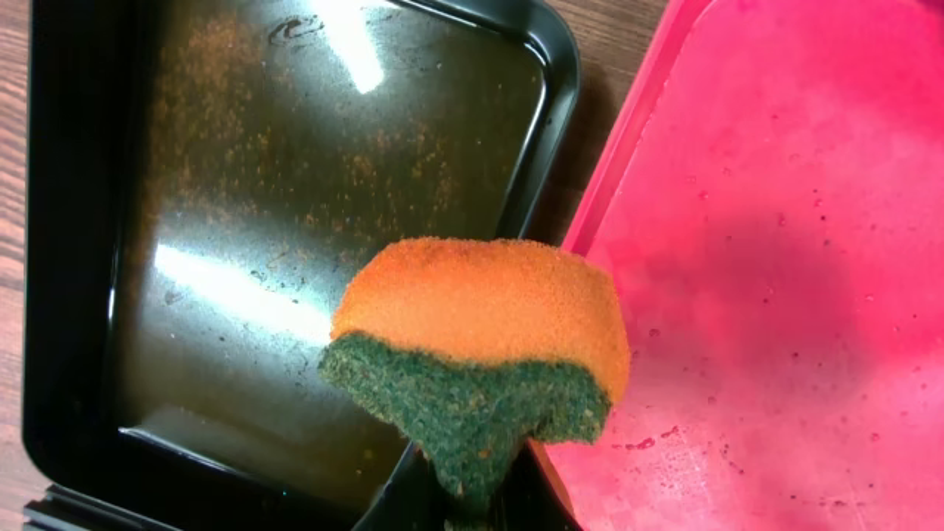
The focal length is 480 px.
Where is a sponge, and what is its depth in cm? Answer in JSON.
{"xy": [477, 353], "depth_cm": 6.7}
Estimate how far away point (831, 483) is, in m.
0.225
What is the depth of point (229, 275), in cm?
23.0
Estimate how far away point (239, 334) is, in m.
0.238
